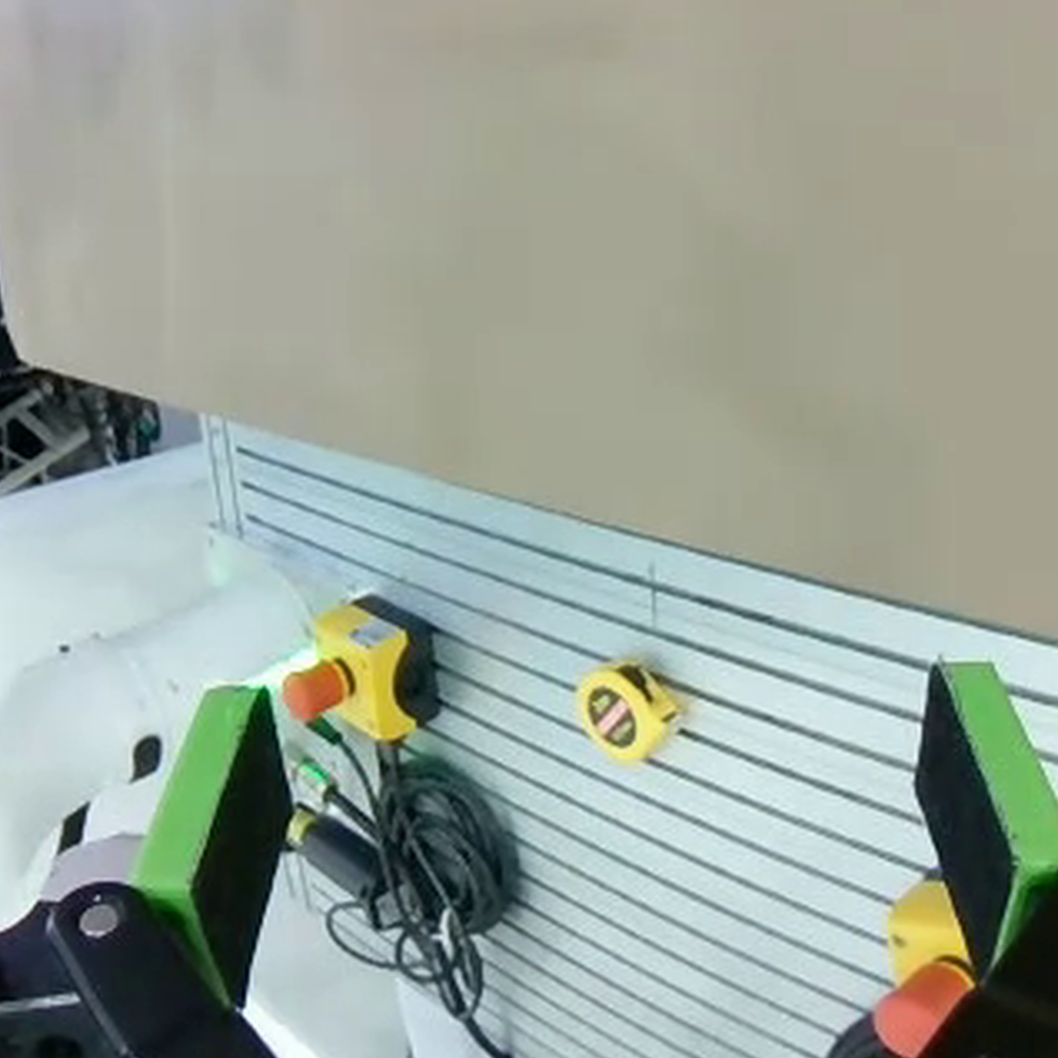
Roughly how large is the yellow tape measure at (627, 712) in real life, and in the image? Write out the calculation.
Actual size ≈ 5.9 cm
Edge pixels: (589, 674), (660, 745)
Apparent size = √((660 − 589)² + (745 − 674)²) = 100 px
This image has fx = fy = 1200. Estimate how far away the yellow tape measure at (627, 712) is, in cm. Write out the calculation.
Depth = focal length × actual size / apparent size = 1200 × 5.9 / 100 = 70.8 cm
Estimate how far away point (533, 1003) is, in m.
0.870
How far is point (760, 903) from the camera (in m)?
0.669
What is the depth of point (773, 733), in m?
0.635
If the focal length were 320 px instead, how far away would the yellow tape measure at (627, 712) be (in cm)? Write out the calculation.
Depth = focal length × actual size / apparent size = 320 × 5.9 / 100 = 18.9 cm
